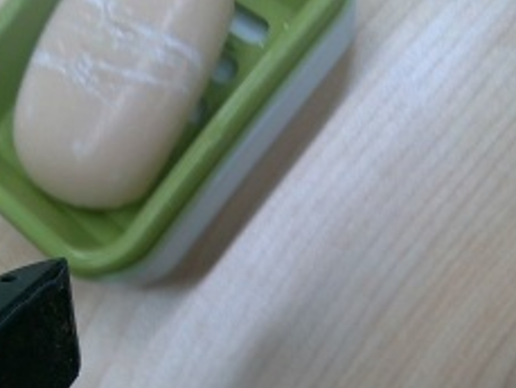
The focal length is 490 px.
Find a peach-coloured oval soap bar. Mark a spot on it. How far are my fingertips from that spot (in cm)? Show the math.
Where the fingertips would meet: pixel (307, 277), depth ≈ 11.2 cm
Peach-coloured oval soap bar: pixel (125, 55), depth ≈ 14.6 cm
Ahead = object depth - fingertip depth = 14.6 - 11.2 = 3.4 cm
Right of the fingertips ≈ -5.1 cm
Down from the fingertips ≈ -6.6 cm
Total distance = √(ahead² + right² + down²) = √(3.4² + (-5.1)² + (-6.6)²) = 9.0 cm
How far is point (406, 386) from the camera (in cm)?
15.2
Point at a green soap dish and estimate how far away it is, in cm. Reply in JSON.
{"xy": [125, 242], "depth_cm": 13.8}
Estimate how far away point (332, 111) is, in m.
0.170
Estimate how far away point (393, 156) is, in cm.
16.3
